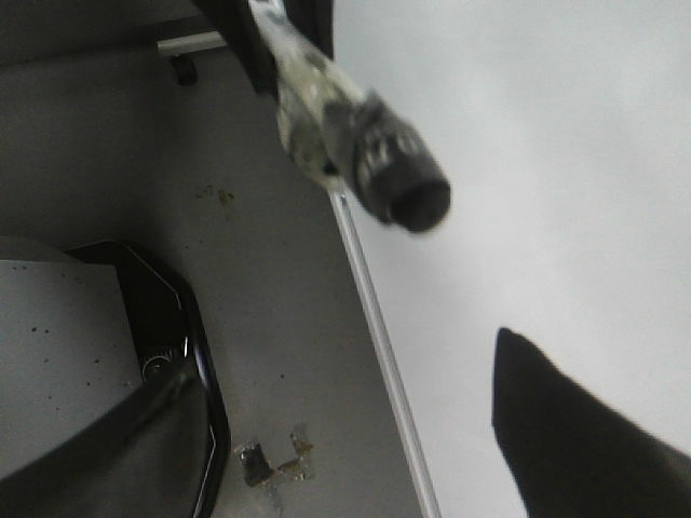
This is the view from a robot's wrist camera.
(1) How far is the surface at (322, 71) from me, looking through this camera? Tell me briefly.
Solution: 5.8 inches.
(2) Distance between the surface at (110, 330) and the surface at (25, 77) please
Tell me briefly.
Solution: Approximately 23.8 inches.
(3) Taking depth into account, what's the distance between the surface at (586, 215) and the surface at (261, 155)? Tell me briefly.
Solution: Best guess: 33.9 inches.
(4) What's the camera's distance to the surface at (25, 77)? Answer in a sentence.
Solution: I'd say 40.7 inches.
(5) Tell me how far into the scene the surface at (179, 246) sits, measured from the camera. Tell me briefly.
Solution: About 40.0 inches.
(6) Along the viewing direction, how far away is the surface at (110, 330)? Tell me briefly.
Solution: 29.6 inches from the camera.
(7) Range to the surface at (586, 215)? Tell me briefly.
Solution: 11.2 inches or so.
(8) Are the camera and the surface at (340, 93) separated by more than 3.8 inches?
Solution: yes
